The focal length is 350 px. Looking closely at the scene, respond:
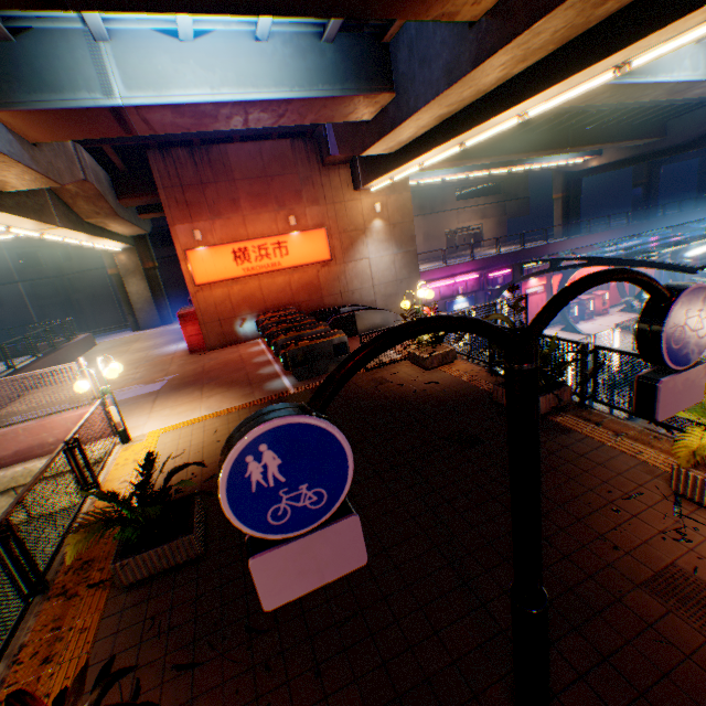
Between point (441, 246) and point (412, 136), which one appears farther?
point (441, 246)

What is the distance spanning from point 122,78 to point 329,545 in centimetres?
1090

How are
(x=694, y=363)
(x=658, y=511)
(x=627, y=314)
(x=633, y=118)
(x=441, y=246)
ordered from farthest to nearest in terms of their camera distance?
(x=441, y=246), (x=627, y=314), (x=633, y=118), (x=658, y=511), (x=694, y=363)

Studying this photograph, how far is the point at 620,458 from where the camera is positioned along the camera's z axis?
5.41 m

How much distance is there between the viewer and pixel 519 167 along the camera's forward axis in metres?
32.2

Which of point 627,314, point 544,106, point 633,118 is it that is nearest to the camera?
point 544,106

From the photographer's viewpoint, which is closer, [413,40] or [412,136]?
[413,40]

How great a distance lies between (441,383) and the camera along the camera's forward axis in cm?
909

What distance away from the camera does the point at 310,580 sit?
5.26 feet

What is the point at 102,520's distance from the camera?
4418 millimetres

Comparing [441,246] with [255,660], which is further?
[441,246]

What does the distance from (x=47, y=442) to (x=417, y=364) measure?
9.82m

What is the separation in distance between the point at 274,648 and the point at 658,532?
4525 mm

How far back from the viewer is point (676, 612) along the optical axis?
10.9 feet

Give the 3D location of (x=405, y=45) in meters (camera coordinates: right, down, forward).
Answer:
(1.39, -8.13, 9.34)

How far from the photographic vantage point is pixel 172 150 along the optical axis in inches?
590

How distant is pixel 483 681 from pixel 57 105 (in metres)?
12.2

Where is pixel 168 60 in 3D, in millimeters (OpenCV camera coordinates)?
(-4331, -6864, 8273)

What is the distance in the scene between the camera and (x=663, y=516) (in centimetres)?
433

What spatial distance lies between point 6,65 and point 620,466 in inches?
541

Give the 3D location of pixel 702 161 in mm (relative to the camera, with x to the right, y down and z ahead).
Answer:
(48650, -26669, 49188)

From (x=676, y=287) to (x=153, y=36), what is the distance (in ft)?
36.7

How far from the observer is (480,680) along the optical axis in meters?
3.11
